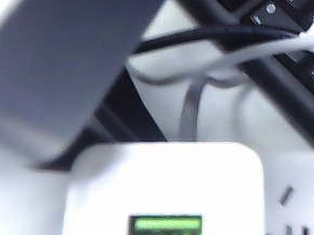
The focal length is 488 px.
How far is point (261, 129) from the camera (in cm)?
23.1
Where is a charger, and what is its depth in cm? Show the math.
Pixel: (160, 231)
Opposite edges: (63, 229), (264, 229)
Apparent size = 264 - 63 = 201 px
Real size: about 3.2 cm
Depth = focal length * real size / apparent size = 488 * 3.2 / 201 = 7.8 cm
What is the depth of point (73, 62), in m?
0.06
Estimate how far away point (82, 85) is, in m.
0.07
